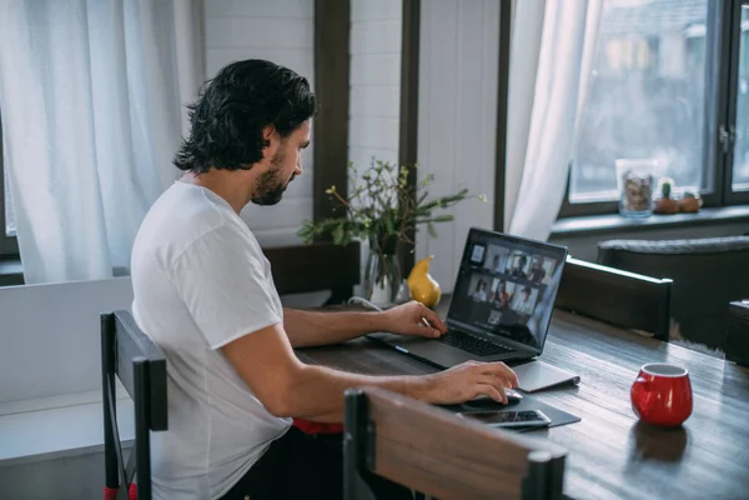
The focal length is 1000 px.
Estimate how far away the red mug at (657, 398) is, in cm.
172.5
